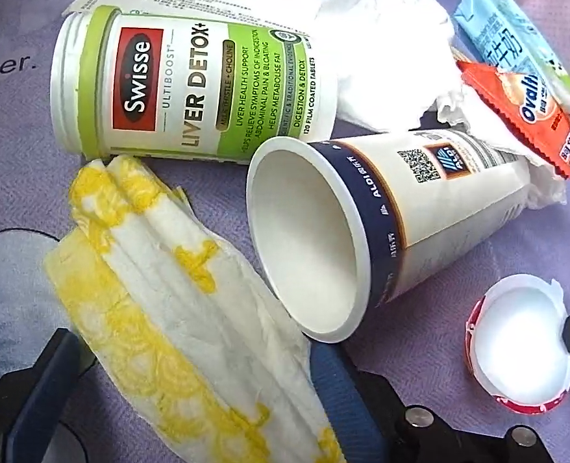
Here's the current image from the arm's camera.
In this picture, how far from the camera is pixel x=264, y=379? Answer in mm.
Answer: It's about 102 millimeters away.
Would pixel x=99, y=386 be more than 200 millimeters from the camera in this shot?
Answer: no
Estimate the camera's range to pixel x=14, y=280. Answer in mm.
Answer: About 110 millimeters.
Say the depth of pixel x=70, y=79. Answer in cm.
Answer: About 9.6 centimeters.
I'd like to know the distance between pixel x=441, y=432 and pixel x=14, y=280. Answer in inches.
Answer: That's roughly 5.2 inches.
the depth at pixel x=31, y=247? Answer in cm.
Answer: Depth: 11.6 centimeters.
